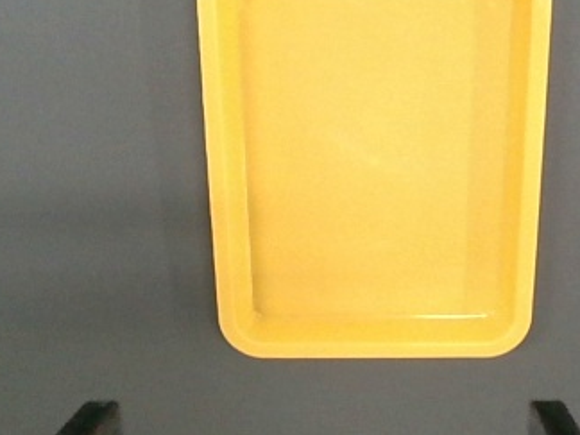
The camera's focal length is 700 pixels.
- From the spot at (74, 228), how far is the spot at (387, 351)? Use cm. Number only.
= 29.0
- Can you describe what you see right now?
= An empty yellow tray with rounded corners lies on a plain grey surface, with two dark gripper tips showing at the bottom edge of the view.
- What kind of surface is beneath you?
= A plain grey surface.
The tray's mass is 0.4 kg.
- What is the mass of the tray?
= 0.4 kg
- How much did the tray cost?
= Can't tell from the photo.
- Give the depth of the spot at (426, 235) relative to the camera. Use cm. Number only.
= 58.3
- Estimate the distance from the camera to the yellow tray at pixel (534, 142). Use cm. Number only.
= 52.4
